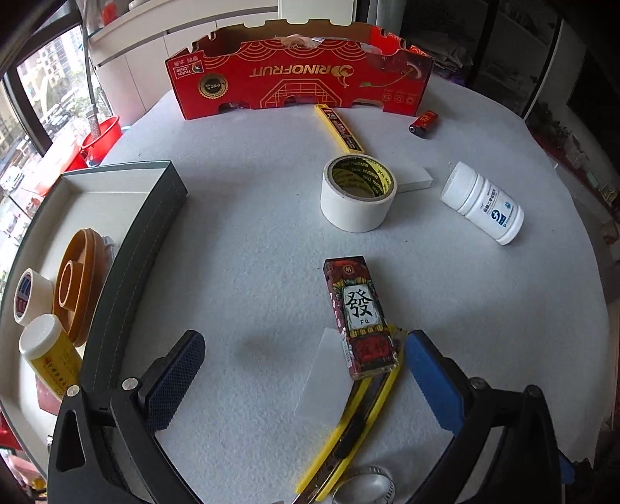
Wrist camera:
I'm trying to figure out if the yellow utility knife at (349, 430) or the surface at (138, 164) is closer to the camera. Which? the yellow utility knife at (349, 430)
Give me the range from the camera to the surface at (243, 81). ~19.2 centimetres
What's the distance from my viewpoint to the mahjong-print box at (360, 316)? ~11.4 centimetres
distance from camera to the tray at (155, 216)? ~13.5 centimetres
